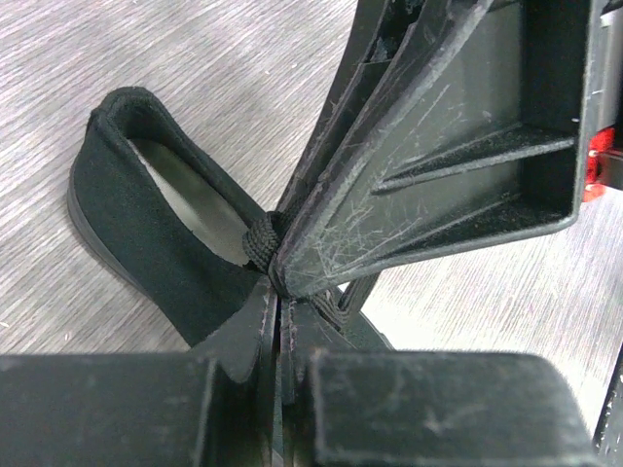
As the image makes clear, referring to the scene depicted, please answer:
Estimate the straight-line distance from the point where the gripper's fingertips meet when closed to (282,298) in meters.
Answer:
0.033

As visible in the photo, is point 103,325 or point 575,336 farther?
point 575,336

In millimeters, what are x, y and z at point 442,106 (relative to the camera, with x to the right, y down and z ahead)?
(31, -30, 102)

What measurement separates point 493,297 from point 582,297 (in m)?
0.118

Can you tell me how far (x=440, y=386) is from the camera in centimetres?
3.3

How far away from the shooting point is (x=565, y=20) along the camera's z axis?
9.3cm

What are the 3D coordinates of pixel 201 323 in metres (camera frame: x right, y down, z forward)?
(-0.045, 0.037, 0.169)

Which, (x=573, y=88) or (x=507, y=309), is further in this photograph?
(x=507, y=309)

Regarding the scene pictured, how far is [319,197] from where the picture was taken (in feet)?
0.348

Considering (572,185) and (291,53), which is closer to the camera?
(572,185)

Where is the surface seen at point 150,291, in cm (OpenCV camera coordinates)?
(-6.5, 2.3, 16.6)

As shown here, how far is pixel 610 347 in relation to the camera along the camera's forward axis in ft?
1.291

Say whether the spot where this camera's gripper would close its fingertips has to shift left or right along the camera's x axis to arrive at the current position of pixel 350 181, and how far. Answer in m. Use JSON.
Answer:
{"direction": "right", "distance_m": 0.022}

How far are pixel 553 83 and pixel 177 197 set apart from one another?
0.416 feet

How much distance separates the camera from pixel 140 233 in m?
0.157

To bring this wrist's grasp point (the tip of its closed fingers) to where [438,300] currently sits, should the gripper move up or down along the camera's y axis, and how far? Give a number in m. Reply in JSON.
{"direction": "down", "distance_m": 0.028}

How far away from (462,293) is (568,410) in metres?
0.295

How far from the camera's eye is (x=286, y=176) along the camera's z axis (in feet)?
0.832

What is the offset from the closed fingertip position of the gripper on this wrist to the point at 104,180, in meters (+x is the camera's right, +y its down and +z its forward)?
(-0.063, -0.038, 0.001)

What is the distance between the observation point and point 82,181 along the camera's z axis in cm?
15.6

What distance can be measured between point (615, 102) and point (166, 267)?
0.149 meters

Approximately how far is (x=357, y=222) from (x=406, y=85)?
0.034 meters

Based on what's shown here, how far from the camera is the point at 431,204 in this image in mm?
115

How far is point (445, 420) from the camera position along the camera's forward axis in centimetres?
3.1

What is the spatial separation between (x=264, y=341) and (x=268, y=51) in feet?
0.740

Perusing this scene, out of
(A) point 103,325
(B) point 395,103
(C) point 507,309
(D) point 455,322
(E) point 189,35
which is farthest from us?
(C) point 507,309

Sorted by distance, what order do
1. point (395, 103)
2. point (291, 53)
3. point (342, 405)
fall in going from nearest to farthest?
point (342, 405)
point (395, 103)
point (291, 53)
